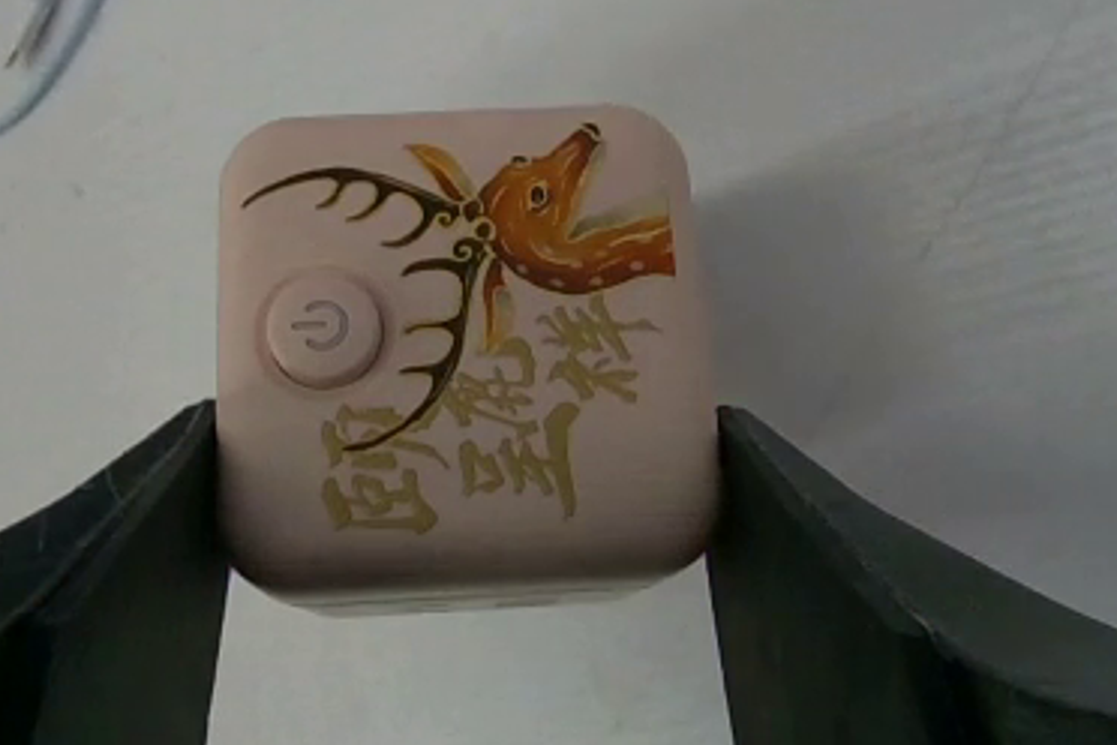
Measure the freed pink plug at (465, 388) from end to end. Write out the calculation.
Actual size ≈ 5.5 cm
Edges: (455, 111), (473, 604)
Size in pixels = √((473 − 455)² + (604 − 111)²) = 493 px
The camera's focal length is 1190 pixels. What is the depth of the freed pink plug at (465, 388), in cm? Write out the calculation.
Distance from the camera = focal length × actual size ÷ size in pixels = 1190 × 5.5 ÷ 493 = 13.3 cm
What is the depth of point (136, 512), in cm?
10.7
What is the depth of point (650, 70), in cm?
21.4
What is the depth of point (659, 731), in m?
0.214
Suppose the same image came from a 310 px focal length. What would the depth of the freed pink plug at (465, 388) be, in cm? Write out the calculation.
Distance from the camera = focal length × actual size ÷ size in pixels = 310 × 5.5 ÷ 493 = 3.5 cm
